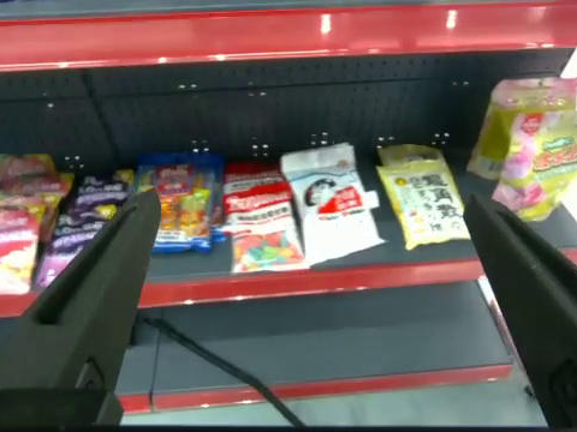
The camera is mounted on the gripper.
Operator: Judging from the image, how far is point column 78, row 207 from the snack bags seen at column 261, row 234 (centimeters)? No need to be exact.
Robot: 35
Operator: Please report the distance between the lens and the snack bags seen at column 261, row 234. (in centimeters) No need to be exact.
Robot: 66
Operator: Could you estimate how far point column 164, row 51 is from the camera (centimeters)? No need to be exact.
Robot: 35
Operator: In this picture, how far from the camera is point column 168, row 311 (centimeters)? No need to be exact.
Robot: 100
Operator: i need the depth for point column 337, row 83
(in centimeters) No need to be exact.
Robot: 72
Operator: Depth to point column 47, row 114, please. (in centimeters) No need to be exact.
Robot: 71
